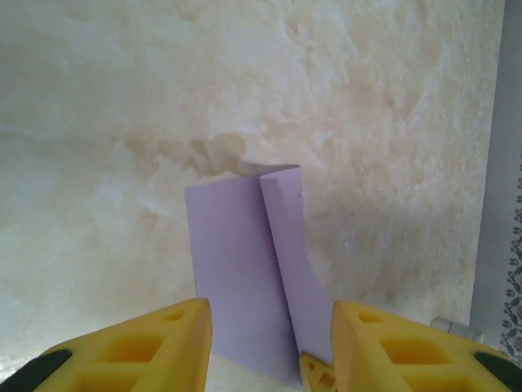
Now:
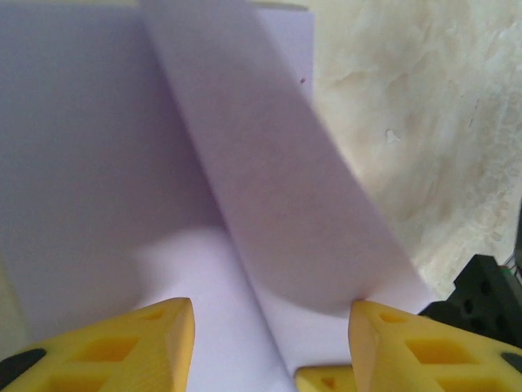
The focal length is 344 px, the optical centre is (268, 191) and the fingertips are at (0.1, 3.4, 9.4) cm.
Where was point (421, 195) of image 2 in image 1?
[370, 283]
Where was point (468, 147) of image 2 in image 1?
[402, 255]
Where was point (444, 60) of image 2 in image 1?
[376, 203]
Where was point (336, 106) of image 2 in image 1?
[316, 227]
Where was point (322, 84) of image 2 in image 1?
[309, 216]
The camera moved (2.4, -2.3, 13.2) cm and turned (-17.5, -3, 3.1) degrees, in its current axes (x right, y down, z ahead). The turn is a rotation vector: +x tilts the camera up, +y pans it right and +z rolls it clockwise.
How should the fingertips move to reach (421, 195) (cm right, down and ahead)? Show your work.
In image 1: (370, 283)
Lens distortion: small
Corrected for the turn = (370, 283) rotated by (17.5, 3, -3.1) degrees = (388, 170)
Parallax in x = 388 − 421 = -33 px
Pixels from centre = 388 − 268 = 120 px
Depth = (focal length × move right − pixels from centre × move ahead) / parallax = (344 × 2.4 − 120 × 13.2) / (-33) = (825.6 − 1584) / (-33) = -758.4 / (-33) = 23.0 cm
Right of the camera = (x − centre x) × depth / focal length = (421 − 268) × 23.0 / 344 = 10.2 cm
Down from the camera = (y − centre y) × depth / focal length = (195 − 191) × 23.0 / 344 = 0.3 cm
Offset = (right, down, depth) − fingertips = (10.2, 0.3, 23.0) − (0.1, 3.4, 9.4) = (10.1, -3.1, 13.6) cm
If I closed now, would that point be between the fingertips? no
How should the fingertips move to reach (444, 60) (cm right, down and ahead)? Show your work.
In image 1: (376, 203)
Lens distortion: too large to triangulate
Depth by eye ≈ 19.0 cm
Right of the camera = (x − centre x) × depth / focal length = (444 − 268) × 19.0 / 344 = 9.7 cm
Down from the camera = (y − centre y) × depth / focal length = (60 − 191) × 19.0 / 344 = -7.2 cm
Offset = (right, down, depth) − fingertips = (9.7, -7.2, 19.0) − (0.1, 3.4, 9.4) = (9.6, -10.6, 9.6) cm
If I closed now, would that point be between the fingertips? no
